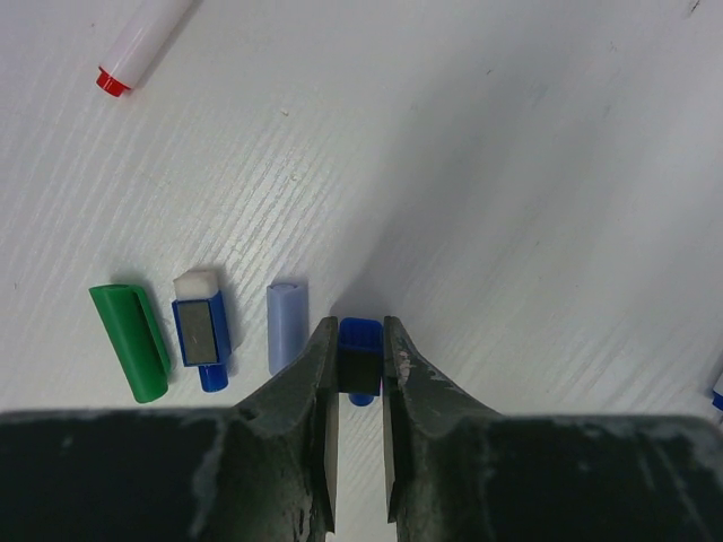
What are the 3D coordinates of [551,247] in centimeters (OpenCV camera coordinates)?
(6.0, -0.7, 14.4)

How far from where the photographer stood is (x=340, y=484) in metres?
0.16

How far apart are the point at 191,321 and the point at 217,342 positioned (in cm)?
1.1

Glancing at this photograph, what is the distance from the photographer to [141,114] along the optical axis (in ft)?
0.44

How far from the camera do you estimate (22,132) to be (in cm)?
13.6

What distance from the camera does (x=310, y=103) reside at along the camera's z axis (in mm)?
134

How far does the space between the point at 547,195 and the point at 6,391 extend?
0.20 metres

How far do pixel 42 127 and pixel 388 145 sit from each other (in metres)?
0.11

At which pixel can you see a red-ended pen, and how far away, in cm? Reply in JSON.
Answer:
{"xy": [141, 45], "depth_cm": 12.5}

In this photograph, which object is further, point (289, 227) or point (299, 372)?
point (289, 227)

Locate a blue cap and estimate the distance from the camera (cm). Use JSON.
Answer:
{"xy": [362, 334], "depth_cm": 13.5}

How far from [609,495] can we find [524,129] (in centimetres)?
12.5

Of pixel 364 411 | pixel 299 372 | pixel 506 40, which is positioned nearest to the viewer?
pixel 299 372

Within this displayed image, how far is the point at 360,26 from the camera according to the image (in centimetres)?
13.0

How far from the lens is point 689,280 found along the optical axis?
14.6 cm

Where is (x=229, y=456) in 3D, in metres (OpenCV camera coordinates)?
(-0.011, 0.015, 0.036)

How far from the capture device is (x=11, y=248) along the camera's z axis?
144mm

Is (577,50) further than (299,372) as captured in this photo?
Yes

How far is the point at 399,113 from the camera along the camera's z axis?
13.5 centimetres
